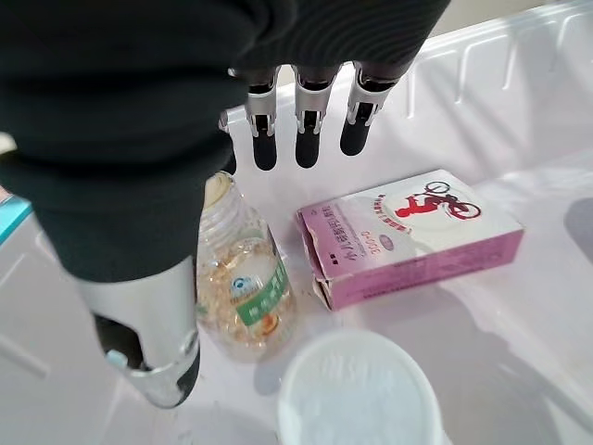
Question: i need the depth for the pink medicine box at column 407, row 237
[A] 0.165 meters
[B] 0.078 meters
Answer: [A] 0.165 meters

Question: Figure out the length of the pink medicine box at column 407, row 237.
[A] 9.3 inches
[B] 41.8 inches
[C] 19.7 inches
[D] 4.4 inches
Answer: [D] 4.4 inches

